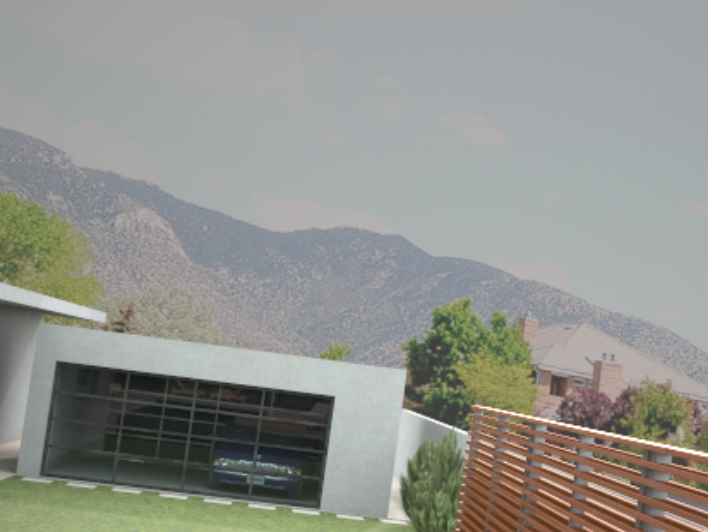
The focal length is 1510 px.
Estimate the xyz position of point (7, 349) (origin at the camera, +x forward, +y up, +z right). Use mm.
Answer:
(33874, -1823, -7537)

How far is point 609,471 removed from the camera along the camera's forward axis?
321 inches

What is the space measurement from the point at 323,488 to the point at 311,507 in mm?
438

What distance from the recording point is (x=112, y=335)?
2829 centimetres

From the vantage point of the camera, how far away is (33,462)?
92.1ft

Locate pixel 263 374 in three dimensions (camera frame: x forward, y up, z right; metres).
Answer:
(28.35, -2.02, -1.67)

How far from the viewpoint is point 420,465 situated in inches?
1075

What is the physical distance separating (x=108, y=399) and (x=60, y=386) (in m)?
0.90

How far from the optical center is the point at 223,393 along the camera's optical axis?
2846 centimetres

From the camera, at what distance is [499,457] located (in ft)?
40.5

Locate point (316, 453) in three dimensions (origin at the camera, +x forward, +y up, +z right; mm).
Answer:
(28448, -3510, -688)

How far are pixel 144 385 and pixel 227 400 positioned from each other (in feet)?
5.03

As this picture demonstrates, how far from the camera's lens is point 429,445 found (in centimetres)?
2726

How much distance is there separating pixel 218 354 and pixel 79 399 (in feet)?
8.69

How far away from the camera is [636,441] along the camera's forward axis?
7615 millimetres

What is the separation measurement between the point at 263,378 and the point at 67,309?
5.38m

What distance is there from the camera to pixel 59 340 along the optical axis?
28.2 meters

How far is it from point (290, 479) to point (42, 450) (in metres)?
4.53
